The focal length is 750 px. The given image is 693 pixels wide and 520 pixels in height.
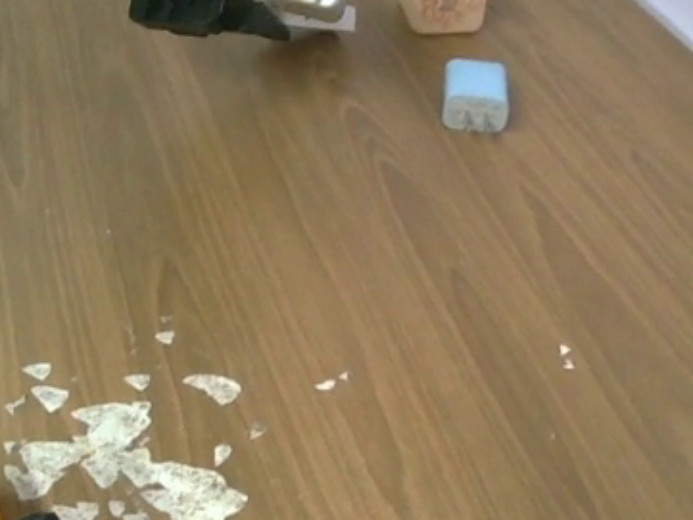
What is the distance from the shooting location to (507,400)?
0.359 meters

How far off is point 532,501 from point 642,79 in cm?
36.2

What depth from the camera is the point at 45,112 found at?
499 mm

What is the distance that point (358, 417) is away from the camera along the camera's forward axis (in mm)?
351

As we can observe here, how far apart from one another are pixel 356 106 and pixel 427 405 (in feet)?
0.775

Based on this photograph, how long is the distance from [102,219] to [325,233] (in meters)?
0.123

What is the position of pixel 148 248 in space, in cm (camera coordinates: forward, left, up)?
(42.1, 10.6, 0.6)

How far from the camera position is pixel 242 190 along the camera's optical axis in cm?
45.4

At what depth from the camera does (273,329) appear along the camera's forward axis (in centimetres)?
38.6

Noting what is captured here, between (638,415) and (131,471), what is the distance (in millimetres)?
237

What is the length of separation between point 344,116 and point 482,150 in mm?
95

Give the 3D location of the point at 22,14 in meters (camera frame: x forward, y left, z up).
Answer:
(0.575, 0.231, 0.176)

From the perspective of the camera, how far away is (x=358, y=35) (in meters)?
0.574

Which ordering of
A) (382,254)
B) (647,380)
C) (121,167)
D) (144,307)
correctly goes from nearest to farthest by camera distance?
1. (647,380)
2. (144,307)
3. (382,254)
4. (121,167)

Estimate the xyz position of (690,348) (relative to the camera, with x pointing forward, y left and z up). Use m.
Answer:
(0.381, -0.183, -0.047)

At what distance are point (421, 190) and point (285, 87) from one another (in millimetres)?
133

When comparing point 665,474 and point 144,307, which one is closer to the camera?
point 665,474

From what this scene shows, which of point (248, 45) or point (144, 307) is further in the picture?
point (248, 45)

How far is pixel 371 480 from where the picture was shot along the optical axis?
330 millimetres

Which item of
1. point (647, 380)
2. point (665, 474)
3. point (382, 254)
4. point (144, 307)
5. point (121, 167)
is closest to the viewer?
point (665, 474)

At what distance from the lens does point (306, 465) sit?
33.5cm

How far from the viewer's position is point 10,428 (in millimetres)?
346

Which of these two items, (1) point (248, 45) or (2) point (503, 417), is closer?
(2) point (503, 417)
